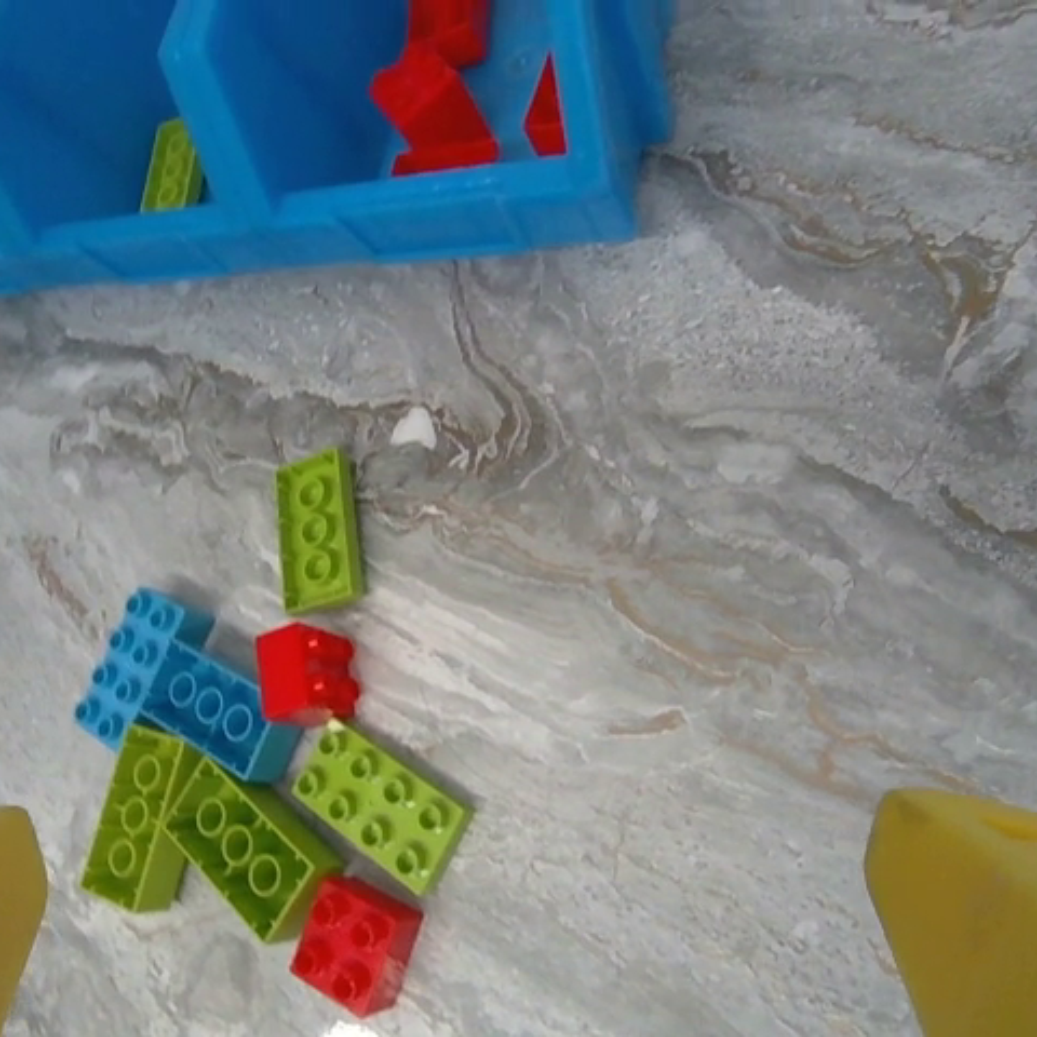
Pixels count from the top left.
- Seen from the camera, is the motion left or right when the hand shifts sideways from where the small red plastic brick at [359, 938] is to where the blue brick at [199, 701] is?
A. left
B. right
- A.
- Someone named the side of the blue brick at [199, 701] that the lime green brick at [372, 800] is on and got it wrong. Which side did they name, left or right?
A. left
B. right
- A.
- Should someone behind the camera, looking the same way, grab the small red plastic brick at [359, 938] with their right or left hand if they want to reach across their body?
A. left
B. right
- B.
- Sweeping upward from the bottom border of the picture, would the small red plastic brick at [359, 938] be reached before the blue brick at [199, 701]?
A. no
B. yes
- B.
